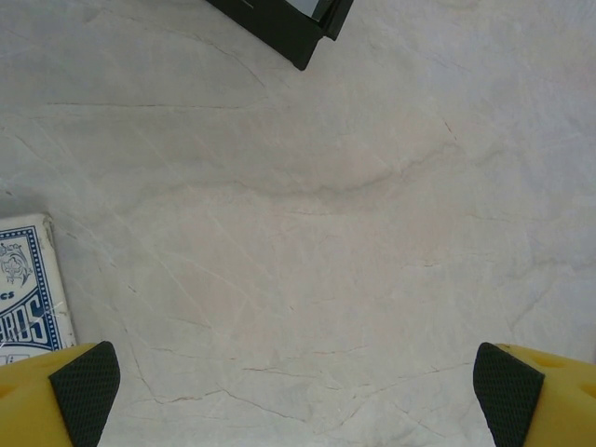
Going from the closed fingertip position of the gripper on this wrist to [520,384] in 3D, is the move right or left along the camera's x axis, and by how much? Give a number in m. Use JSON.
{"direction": "right", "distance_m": 0.047}

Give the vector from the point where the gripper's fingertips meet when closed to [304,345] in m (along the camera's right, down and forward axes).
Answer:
(0.006, 0.041, 0.137)

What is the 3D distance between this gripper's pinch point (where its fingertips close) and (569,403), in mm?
56

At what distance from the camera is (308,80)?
243 mm

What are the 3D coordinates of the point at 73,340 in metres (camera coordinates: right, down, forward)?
(-0.098, 0.052, 0.162)

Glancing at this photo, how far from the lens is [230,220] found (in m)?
0.214

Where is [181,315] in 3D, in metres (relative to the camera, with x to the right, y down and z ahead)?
(-0.061, 0.049, 0.199)

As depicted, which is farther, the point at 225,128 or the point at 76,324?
the point at 225,128

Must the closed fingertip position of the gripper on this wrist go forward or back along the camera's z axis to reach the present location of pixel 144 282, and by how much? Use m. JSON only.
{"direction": "forward", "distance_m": 0.099}

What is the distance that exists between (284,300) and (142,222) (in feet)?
0.311

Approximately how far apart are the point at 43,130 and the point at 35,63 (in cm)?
3.3

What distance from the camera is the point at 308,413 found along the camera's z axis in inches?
8.99

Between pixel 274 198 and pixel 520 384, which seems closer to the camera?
pixel 520 384

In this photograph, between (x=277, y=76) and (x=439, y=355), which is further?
(x=439, y=355)

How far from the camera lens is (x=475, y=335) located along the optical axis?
0.299 meters

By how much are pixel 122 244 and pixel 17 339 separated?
0.059 m

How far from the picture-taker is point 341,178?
25.0 cm

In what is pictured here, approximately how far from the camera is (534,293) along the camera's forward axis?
0.336m

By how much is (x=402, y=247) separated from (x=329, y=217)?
0.217ft

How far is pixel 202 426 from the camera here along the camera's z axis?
0.200 metres

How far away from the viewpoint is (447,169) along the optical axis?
295 millimetres

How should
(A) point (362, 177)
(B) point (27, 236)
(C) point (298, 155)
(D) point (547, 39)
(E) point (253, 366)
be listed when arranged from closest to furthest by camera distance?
(B) point (27, 236)
(E) point (253, 366)
(C) point (298, 155)
(A) point (362, 177)
(D) point (547, 39)

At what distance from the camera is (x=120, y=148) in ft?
0.625

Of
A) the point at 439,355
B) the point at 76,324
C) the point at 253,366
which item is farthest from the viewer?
the point at 439,355

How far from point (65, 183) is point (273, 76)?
5.31 inches

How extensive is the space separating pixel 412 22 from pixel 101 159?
0.831ft

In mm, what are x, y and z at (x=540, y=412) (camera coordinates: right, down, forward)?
(48, 36, 70)
